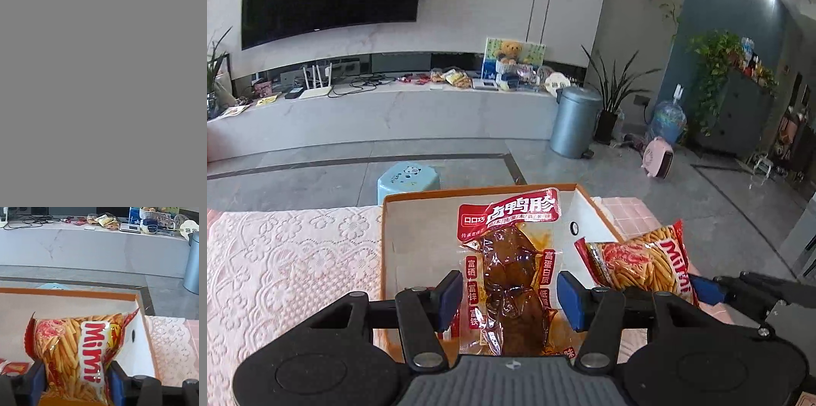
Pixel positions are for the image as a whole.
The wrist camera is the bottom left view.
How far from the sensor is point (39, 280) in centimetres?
157.3

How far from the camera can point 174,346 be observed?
1.574ft

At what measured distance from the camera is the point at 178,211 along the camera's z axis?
5.517 feet

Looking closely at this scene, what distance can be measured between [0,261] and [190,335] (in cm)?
160.7

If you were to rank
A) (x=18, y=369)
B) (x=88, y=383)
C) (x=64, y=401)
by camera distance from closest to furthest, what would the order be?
(x=88, y=383) < (x=64, y=401) < (x=18, y=369)

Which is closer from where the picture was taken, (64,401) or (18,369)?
(64,401)

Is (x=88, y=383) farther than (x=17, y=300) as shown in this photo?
No

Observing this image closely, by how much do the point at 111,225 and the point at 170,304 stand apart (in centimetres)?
71.3

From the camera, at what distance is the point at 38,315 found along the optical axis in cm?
43.2

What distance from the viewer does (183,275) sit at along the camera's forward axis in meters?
1.709

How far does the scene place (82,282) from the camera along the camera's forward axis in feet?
5.158

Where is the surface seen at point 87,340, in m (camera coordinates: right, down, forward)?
(-0.007, 0.019, 0.131)

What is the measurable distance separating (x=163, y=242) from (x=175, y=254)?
5.17 inches

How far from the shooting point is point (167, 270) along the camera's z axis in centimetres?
170.3

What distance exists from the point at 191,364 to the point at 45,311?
305 millimetres

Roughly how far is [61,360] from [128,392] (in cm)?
4.8

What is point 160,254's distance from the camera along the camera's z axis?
1638mm

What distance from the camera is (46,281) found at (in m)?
1.566

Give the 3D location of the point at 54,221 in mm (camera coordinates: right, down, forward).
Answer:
(-339, -662, 1740)

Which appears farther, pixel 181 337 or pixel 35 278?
pixel 35 278

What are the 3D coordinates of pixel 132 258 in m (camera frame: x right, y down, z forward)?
(0.238, -0.344, 1.676)

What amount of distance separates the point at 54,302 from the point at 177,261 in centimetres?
143.3

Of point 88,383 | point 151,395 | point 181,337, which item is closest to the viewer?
point 151,395
